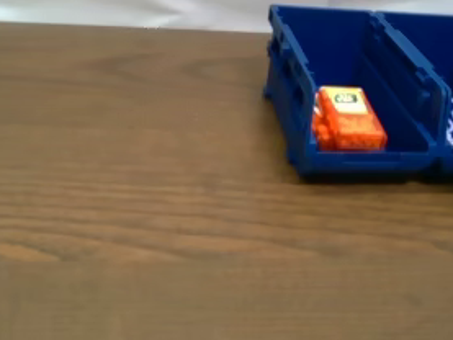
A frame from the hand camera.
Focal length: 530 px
<question>Please work out how wide the orange candy at column 349, row 120 is.
A) 42 millimeters B) 22 millimeters</question>
<answer>A) 42 millimeters</answer>
<question>The orange candy at column 349, row 120 — depth?
A) 391 millimeters B) 751 millimeters</question>
<answer>A) 391 millimeters</answer>
